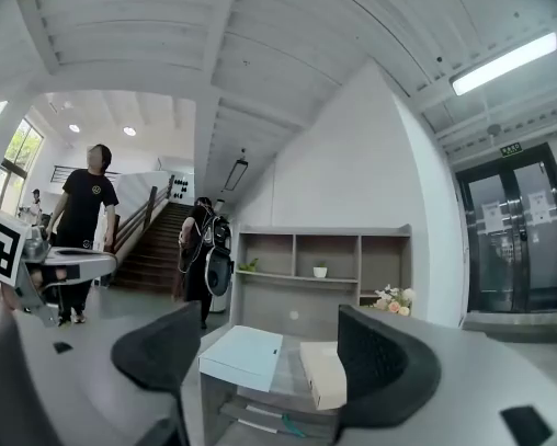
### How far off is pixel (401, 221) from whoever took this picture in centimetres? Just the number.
81.2

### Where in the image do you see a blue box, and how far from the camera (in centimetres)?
(243, 353), 49.2 cm

